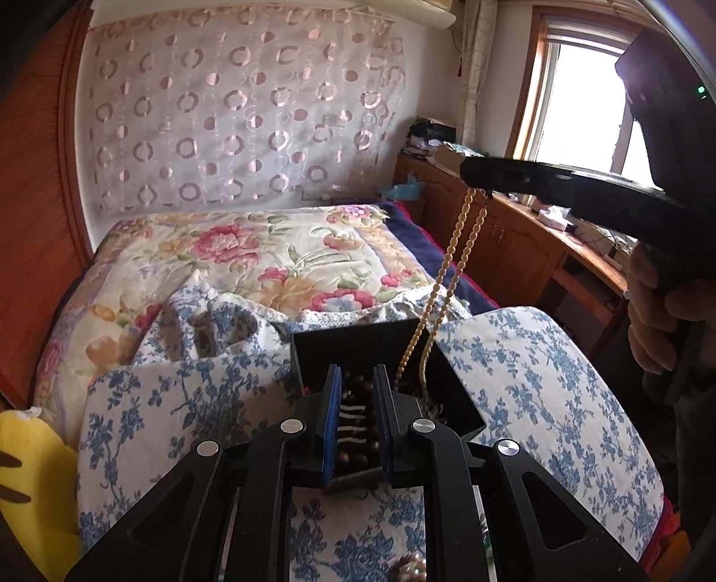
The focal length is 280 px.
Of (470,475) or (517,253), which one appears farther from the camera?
(517,253)

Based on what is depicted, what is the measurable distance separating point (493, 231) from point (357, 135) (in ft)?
3.89

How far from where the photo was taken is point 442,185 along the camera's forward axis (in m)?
1.65

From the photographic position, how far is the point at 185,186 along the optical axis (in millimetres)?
1495

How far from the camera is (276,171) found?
1.74 m

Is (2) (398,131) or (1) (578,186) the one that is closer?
(1) (578,186)

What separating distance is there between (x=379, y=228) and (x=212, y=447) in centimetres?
125.9

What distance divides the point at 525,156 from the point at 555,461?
6.680 ft

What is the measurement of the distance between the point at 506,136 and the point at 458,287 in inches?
56.00

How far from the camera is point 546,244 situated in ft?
3.58

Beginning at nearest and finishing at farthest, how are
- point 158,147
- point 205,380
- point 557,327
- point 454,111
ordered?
1. point 205,380
2. point 557,327
3. point 158,147
4. point 454,111

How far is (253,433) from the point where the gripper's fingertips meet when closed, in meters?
0.14

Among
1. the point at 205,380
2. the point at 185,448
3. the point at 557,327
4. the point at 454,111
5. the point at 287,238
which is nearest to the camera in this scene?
the point at 185,448

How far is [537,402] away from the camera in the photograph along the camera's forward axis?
269 mm

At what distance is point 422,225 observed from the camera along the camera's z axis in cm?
190.4

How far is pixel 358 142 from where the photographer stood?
1786 mm

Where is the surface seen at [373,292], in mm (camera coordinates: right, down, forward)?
(48, -37, 845)

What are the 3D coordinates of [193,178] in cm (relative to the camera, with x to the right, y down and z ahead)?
(-111.5, -85.8, 148.5)

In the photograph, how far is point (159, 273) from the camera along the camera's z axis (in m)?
0.74

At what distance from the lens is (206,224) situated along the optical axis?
1.03 metres

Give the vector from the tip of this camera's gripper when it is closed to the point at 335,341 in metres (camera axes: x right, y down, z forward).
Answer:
(-0.019, -0.002, 0.111)

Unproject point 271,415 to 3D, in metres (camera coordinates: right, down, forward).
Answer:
(-0.076, 0.098, 0.221)

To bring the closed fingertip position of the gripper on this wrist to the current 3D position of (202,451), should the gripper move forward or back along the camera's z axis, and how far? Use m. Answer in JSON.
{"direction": "back", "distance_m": 0.069}

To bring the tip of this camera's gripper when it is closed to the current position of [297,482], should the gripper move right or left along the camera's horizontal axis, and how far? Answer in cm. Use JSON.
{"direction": "left", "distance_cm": 1.7}

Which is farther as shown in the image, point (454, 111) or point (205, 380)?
point (454, 111)

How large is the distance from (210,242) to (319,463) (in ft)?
3.52

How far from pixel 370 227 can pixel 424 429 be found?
1.23 meters
